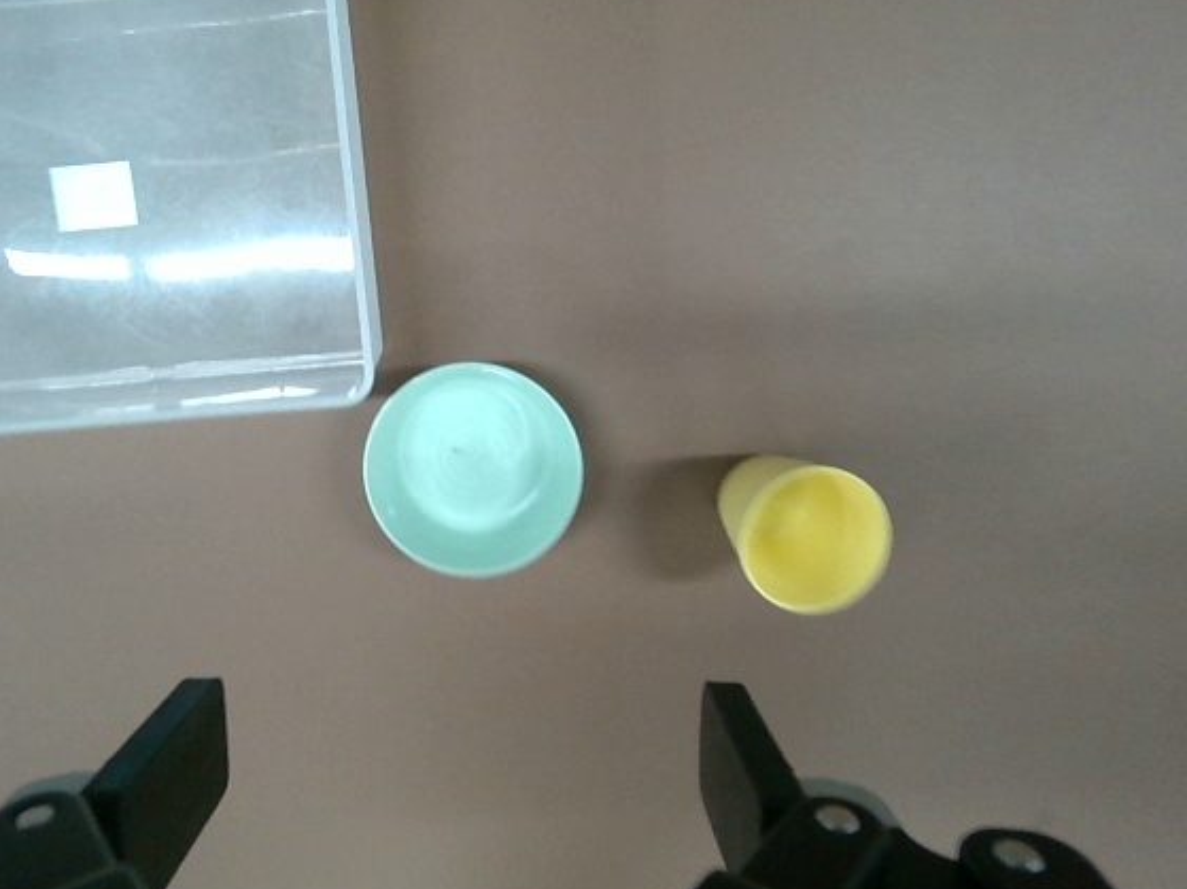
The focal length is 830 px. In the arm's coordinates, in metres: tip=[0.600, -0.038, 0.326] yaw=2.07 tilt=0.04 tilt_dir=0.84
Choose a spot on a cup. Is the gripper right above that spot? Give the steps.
Cup: at (807, 527)
Spot straight below the gripper: (489, 455)
Gap right in the image ≈ 0.180 m
Gap up in the image ≈ -0.039 m
Image right, in the arm's axes = (cos(yaw), sin(yaw)) = (cos(2.07), sin(2.07)) = (-0.479, 0.878)
Image up, in the arm's axes = (-sin(yaw), cos(yaw)) = (-0.878, -0.479)
Move = gap right × image right + gap up × image up = 0.180 × (-0.479, 0.878) + (-0.039) × (-0.878, -0.479) = (-0.052, 0.177) m
Target = tip + move = (0.600, -0.038) + (-0.052, 0.177) = (0.548, 0.139) m
Length of the move = √((-0.052)² + 0.177²) = 0.184 m
Lined up (within 0.02 m)? 0.184 ≥ 0.02, so no
